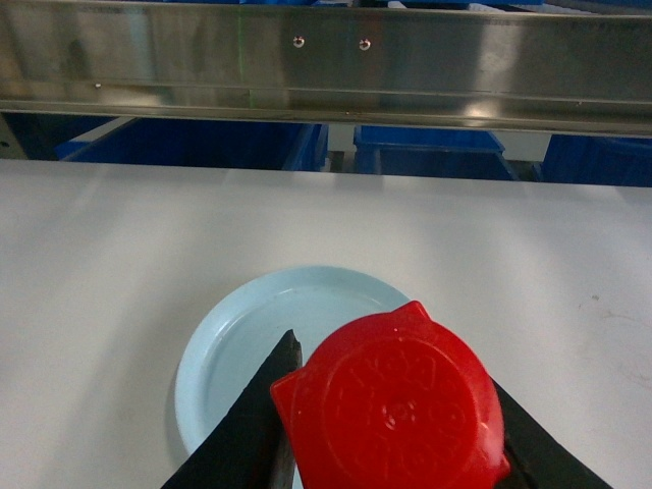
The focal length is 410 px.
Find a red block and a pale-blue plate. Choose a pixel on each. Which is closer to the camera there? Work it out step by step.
Red block: at (392, 409), depth ≈ 6.2 cm
Pale-blue plate: at (229, 341), depth ≈ 29.9 cm
Comparison: 6.2 < 29.9
Answer: red block
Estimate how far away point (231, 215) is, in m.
0.422
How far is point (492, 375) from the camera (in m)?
0.294
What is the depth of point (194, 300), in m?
0.337
